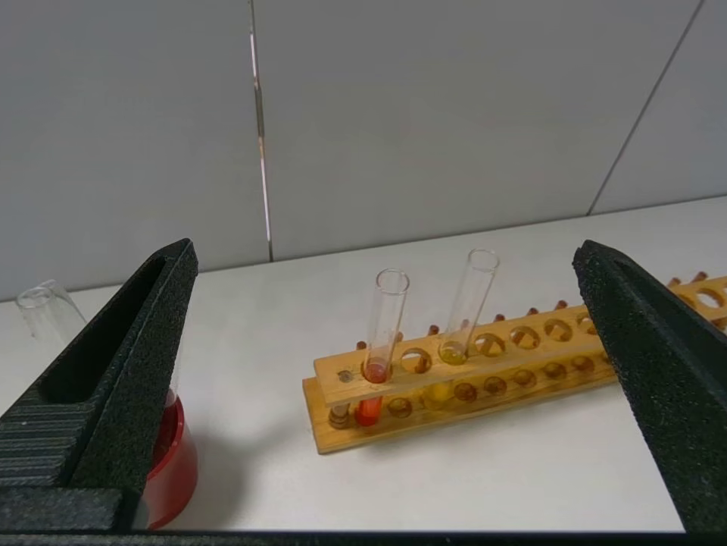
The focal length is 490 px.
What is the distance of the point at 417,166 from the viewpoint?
494 mm

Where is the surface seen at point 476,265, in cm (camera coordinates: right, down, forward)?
(6.5, -0.4, 28.5)

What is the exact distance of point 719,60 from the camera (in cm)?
51.0

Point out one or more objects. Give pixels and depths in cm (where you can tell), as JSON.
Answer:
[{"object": "colourless tube", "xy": [43, 310]}, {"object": "red tube", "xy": [385, 325], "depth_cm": 29.5}]

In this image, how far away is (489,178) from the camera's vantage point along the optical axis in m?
0.537

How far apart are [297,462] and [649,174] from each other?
1.765ft

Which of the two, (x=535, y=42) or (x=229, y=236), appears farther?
(x=229, y=236)

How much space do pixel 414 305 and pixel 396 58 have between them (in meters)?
0.236

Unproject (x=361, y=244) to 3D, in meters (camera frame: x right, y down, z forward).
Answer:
(-0.003, -0.032, 0.554)

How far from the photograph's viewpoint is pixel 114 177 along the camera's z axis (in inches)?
16.06

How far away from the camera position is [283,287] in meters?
0.510

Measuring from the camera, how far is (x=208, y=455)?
38.5cm

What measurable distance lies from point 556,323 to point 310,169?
0.255 m

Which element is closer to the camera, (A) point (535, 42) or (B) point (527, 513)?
(B) point (527, 513)

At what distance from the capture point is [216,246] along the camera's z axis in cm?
49.6

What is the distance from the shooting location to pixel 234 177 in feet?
1.447

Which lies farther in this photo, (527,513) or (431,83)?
(431,83)

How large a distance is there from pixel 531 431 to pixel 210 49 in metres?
0.400
